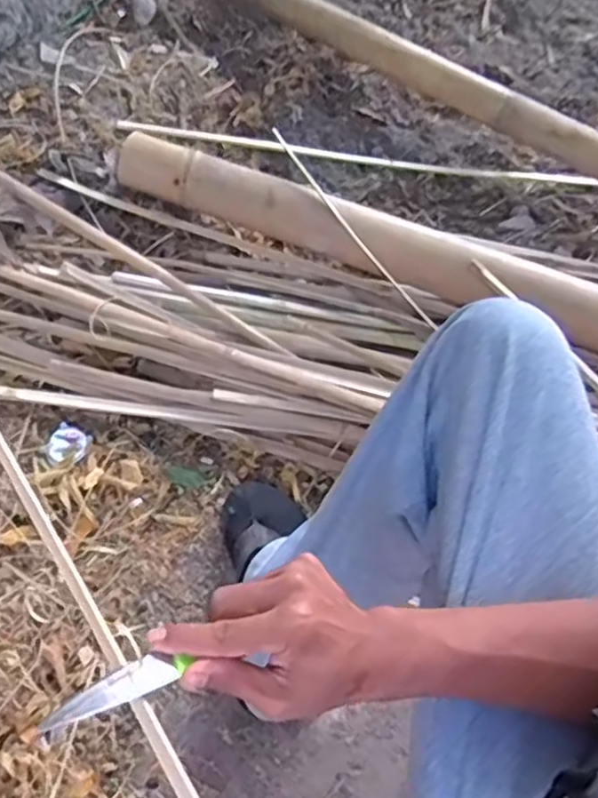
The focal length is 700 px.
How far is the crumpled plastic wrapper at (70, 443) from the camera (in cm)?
87.4
